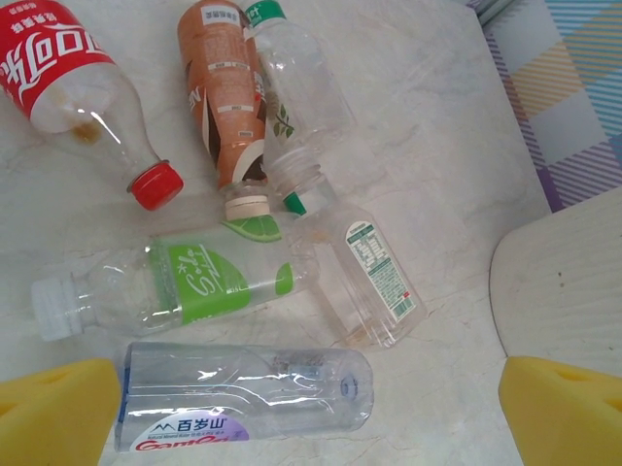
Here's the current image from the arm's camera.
Input: Does the TCP fall short of the green label near (212, 288) after 0.05 meters along its heading?
Options: Yes | No
Output: Yes
Input: Should you shift left or right to be lined up with the green label near (212, 288)?
Options: left | right
Output: left
